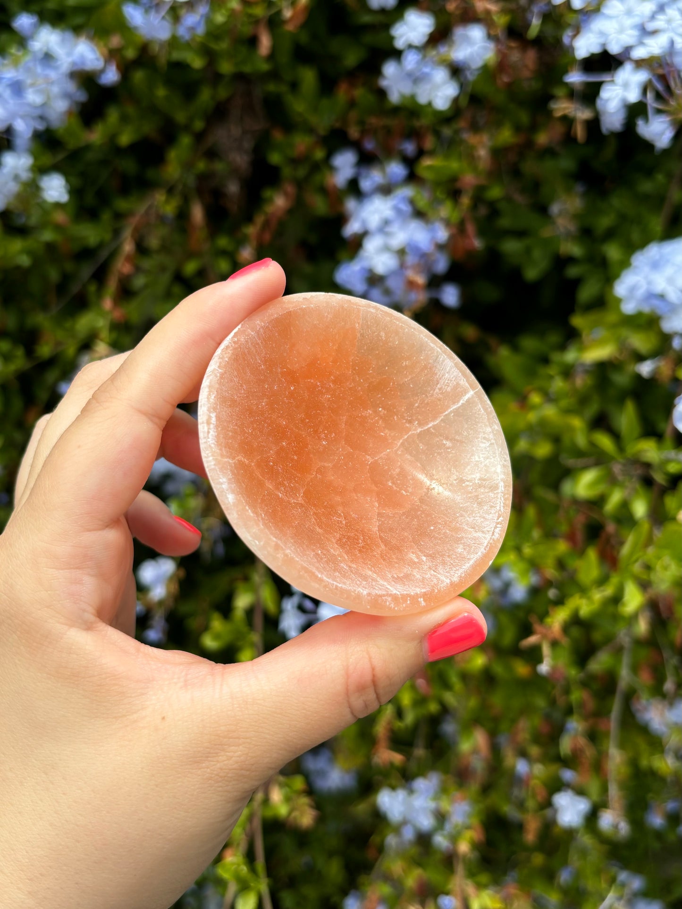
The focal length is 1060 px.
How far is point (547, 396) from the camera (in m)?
0.325
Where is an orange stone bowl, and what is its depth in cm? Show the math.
Location: (355, 454)
Opposite edges: (240, 326), (469, 583)
Apparent size = sqrt((469 - 240)^2 + (583 - 326)^2) = 344 px
Physical size ≈ 7.7 cm
Distance from the camera = focal length * physical size / apparent size = 1060 * 7.7 / 344 = 23.7 cm
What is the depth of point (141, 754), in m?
0.219
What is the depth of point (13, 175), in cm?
33.4
